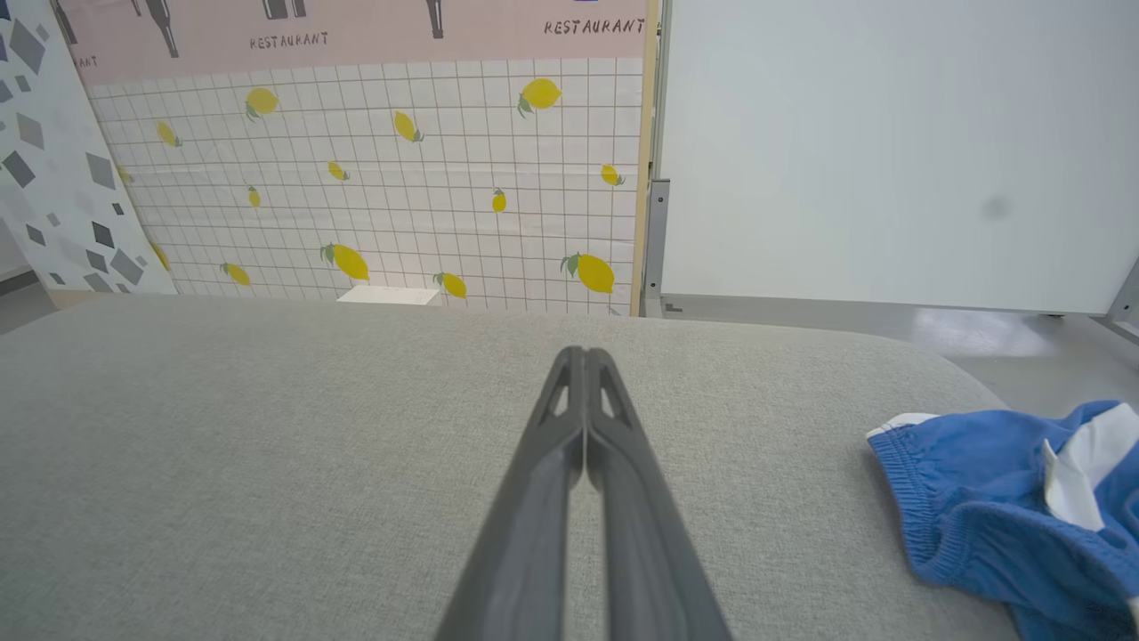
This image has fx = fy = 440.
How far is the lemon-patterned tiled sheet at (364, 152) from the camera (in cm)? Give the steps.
Actual span ~ 46.9 cm
Edge pixels: (364, 65), (364, 281)
Span in pixels = 281 - 65 = 216 px
Distance from the camera = focal length * actual span / span in pixels = 440 * 46.9 / 216 = 95.5 cm
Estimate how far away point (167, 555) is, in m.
0.231
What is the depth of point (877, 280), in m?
1.045
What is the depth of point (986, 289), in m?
1.017
